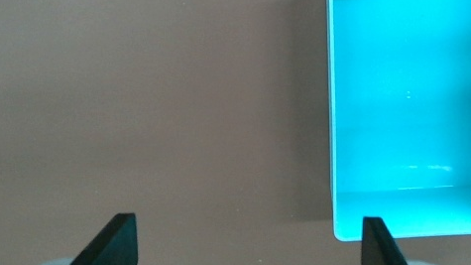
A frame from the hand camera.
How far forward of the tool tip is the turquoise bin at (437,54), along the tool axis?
Approximately 37 centimeters.
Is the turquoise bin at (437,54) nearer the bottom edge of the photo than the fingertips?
No.
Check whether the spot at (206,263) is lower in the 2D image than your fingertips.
Yes.
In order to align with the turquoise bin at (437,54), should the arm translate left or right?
Right.
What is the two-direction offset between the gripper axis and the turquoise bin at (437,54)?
Right 23 centimeters; up 6 centimeters.
